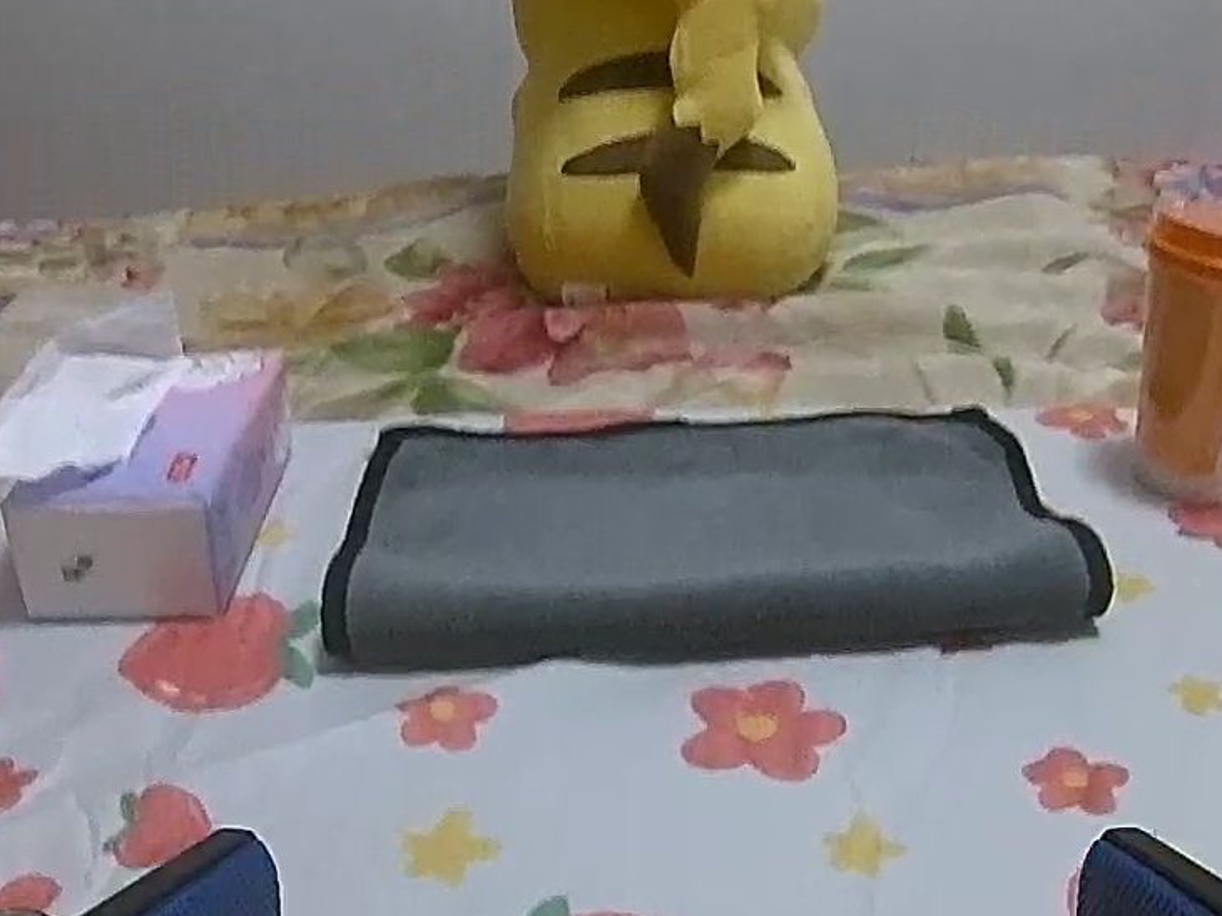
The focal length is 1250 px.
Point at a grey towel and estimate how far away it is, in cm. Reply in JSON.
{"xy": [809, 532], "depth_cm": 49.8}
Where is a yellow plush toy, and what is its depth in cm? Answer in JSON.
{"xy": [671, 162], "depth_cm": 74.9}
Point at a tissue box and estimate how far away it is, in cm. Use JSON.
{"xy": [141, 539], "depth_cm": 44.2}
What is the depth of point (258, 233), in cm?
97.5
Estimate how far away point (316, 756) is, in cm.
39.1
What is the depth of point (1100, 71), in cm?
177.6
